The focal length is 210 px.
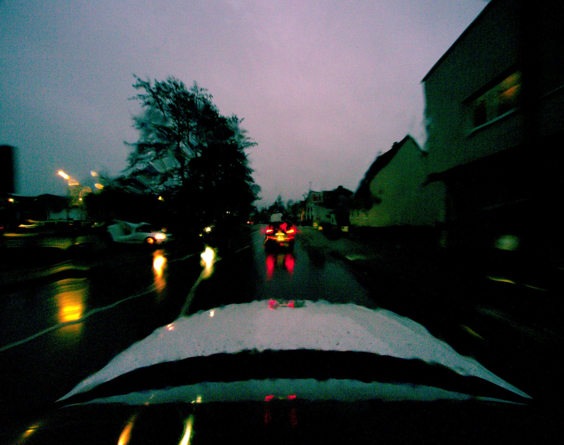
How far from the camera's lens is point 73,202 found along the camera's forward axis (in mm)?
19557

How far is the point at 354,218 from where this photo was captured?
24.5 metres

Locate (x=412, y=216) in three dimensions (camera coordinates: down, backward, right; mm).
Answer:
(-403, -19340, 11608)

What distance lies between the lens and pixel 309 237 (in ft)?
60.3

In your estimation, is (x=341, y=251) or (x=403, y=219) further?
(x=403, y=219)

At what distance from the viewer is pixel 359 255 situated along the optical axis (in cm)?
843

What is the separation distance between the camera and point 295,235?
498 inches

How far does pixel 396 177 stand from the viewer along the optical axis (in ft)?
62.5

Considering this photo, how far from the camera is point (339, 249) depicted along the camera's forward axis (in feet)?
34.2

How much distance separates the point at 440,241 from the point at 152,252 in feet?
47.1

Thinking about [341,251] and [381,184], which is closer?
[341,251]

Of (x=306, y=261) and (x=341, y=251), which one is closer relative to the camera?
(x=306, y=261)

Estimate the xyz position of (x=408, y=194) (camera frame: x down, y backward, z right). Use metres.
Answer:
(-2.45, -19.36, 11.24)

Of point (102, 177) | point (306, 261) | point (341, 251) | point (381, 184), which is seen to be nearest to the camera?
point (306, 261)

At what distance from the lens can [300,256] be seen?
9053 millimetres

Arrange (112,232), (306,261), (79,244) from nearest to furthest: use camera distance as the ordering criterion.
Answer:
1. (306,261)
2. (79,244)
3. (112,232)

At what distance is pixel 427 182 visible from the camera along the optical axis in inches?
405

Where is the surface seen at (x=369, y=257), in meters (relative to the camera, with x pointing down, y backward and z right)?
(1.33, -7.78, 3.07)

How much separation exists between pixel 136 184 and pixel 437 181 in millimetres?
23215

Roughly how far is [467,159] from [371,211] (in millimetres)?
11447

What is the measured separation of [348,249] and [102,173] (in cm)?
2607

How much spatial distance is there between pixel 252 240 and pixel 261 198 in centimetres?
1626

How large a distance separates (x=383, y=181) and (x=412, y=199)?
10.9 feet
